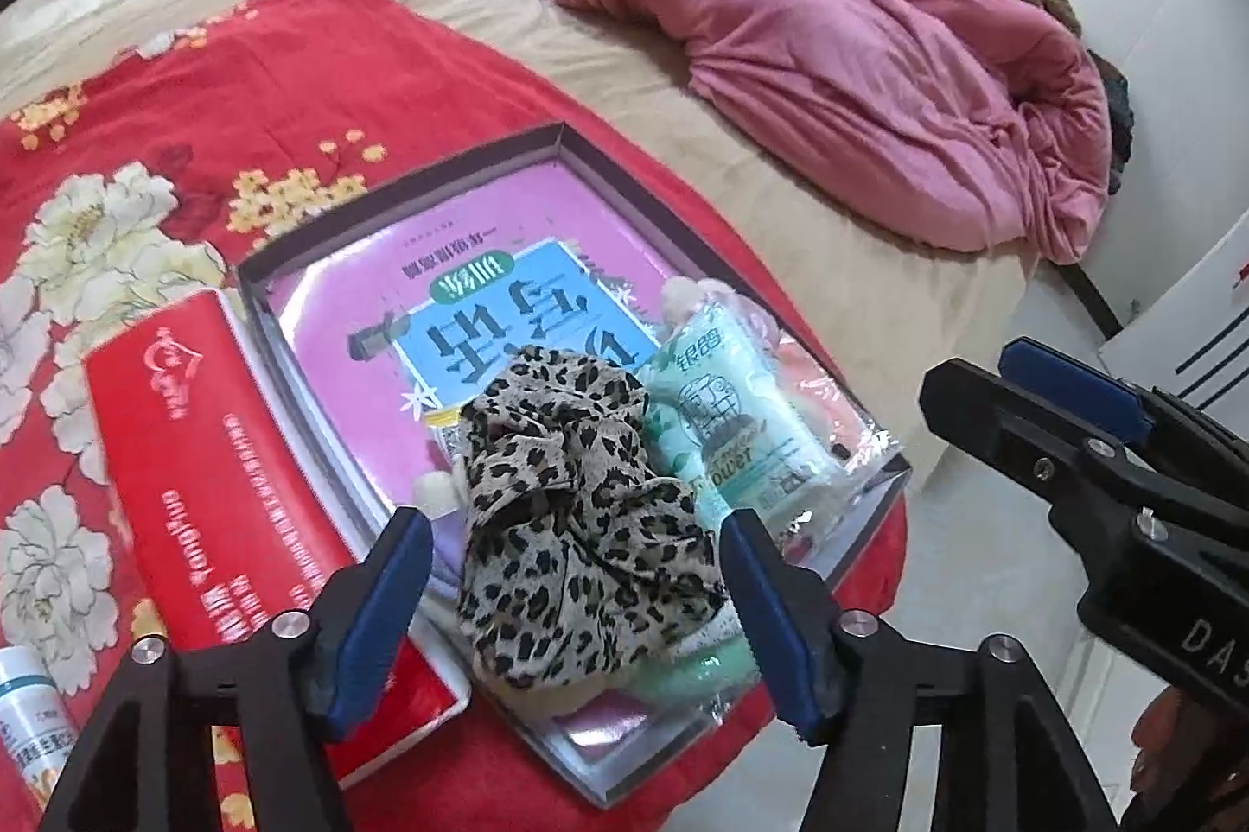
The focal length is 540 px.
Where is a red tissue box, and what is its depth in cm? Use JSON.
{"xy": [219, 478], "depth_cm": 13.7}
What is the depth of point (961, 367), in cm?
10.0
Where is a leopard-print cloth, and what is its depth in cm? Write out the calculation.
Location: (583, 530)
Edges: (462, 567), (660, 476)
Span in pixels = √((660 - 462)² + (567 - 476)²) = 218 px
True span ≈ 6.3 cm
Distance from the camera = focal length · true span / span in pixels = 540 · 6.3 / 218 = 15.6 cm
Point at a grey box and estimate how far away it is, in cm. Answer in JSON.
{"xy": [418, 175], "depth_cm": 28.4}
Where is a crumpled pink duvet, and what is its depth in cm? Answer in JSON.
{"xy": [831, 3], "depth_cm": 33.8}
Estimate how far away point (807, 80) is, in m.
0.357
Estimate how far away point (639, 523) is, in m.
0.156
